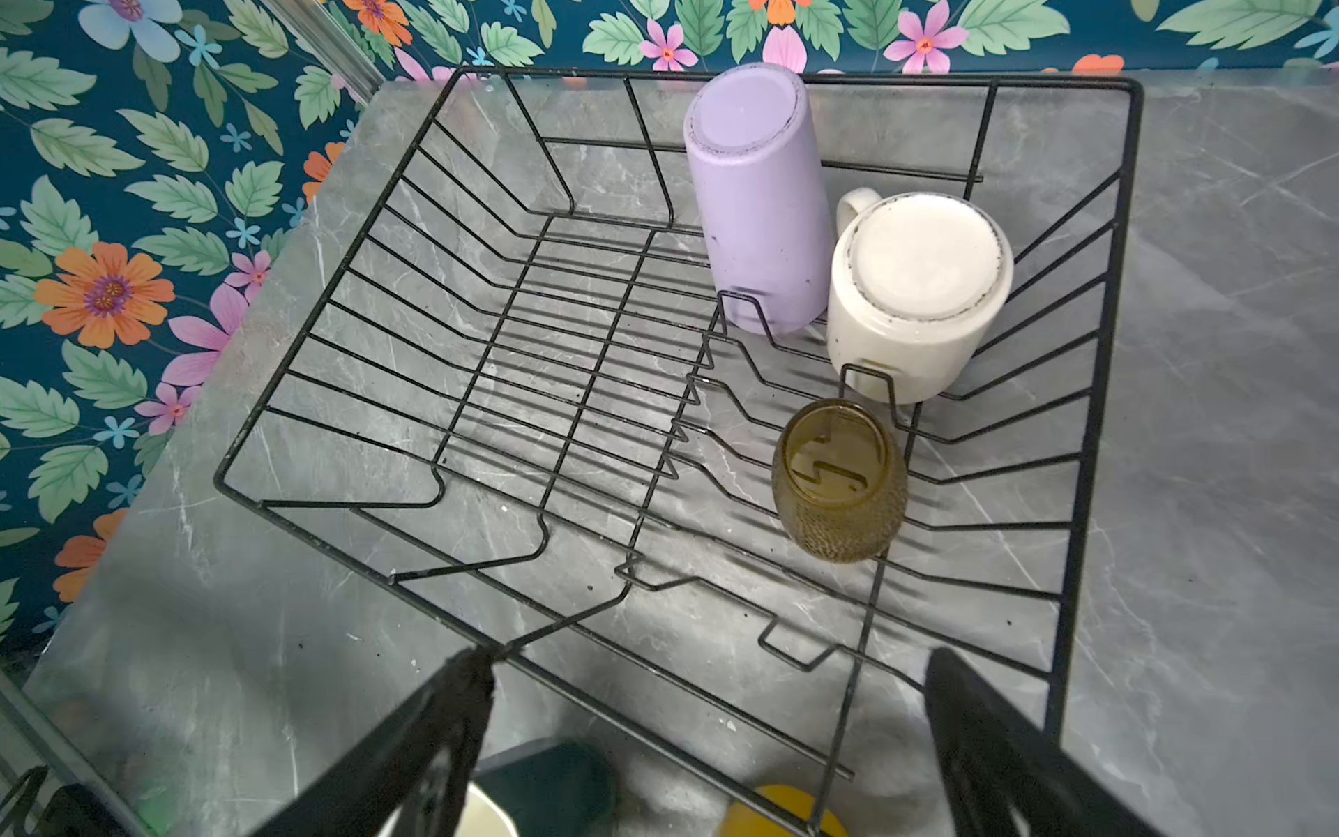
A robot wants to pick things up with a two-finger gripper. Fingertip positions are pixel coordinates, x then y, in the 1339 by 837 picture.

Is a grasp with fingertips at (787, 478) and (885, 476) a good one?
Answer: No

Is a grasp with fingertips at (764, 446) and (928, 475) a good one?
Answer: Yes

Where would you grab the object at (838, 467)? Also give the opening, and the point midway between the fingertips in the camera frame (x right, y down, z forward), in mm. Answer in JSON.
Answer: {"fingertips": [[755, 482], [927, 485]], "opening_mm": 81, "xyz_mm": [67, 37, 232]}

